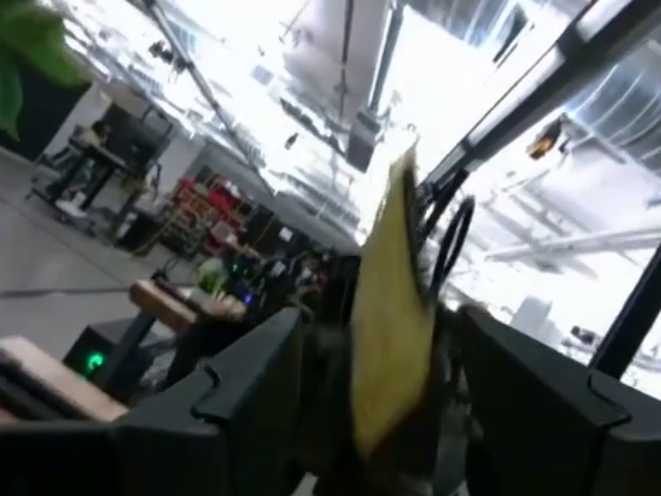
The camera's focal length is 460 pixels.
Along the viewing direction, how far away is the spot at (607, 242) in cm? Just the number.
347
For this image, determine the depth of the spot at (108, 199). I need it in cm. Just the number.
458
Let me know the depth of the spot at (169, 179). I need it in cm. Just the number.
476
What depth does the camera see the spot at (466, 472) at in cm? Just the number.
22
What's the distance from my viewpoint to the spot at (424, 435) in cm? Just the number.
20
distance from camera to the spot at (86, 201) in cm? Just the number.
448
